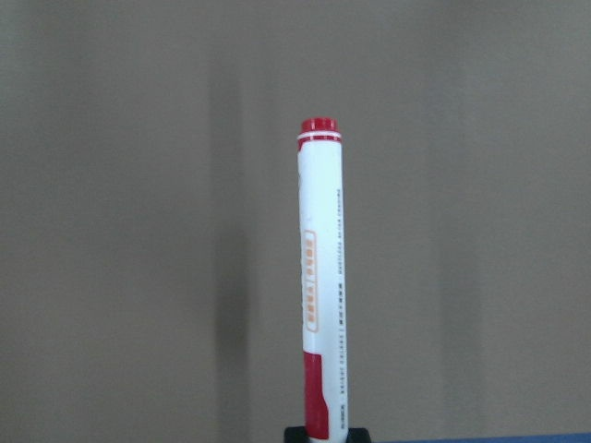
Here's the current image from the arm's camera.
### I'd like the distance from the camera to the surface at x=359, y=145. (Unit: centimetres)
About 23.7cm.

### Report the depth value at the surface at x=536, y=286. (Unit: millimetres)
About 235mm from the camera.

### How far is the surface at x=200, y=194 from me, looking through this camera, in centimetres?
The depth is 23.2cm.

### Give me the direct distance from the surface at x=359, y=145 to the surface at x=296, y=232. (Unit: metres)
Estimated: 0.059m.

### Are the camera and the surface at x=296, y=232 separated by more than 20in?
no

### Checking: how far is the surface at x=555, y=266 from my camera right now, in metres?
The depth is 0.236m.

